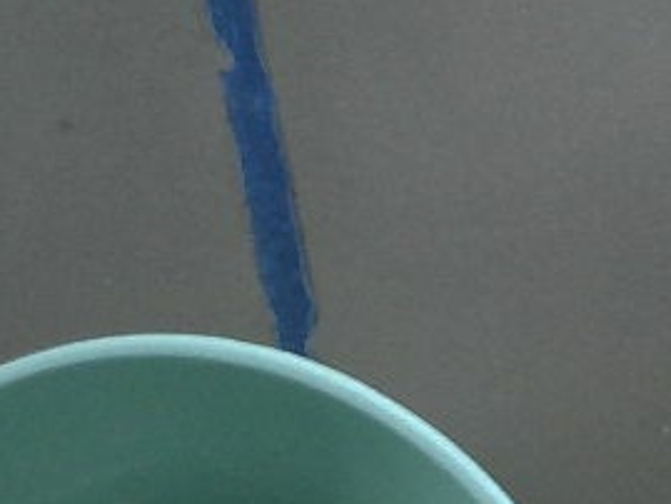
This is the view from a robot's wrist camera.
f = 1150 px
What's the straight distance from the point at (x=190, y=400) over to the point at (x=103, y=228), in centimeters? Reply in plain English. The point at (x=190, y=400) and the point at (x=103, y=228) sit about 6.0 cm from each other.
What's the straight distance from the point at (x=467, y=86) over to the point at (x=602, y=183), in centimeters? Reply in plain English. The point at (x=467, y=86) and the point at (x=602, y=183) sit about 3.2 cm from each other.
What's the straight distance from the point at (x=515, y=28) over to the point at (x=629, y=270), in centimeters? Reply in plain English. The point at (x=515, y=28) and the point at (x=629, y=270) sit about 5.1 cm from each other.
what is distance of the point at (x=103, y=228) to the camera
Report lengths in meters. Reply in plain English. The range from the camera to the point at (x=103, y=228) is 0.235 m.
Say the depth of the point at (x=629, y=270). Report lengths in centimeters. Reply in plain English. In camera coordinates, the point at (x=629, y=270) has a depth of 20.5 cm.
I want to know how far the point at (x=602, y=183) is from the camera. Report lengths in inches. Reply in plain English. In this image, the depth of the point at (x=602, y=183) is roughly 8.2 in.
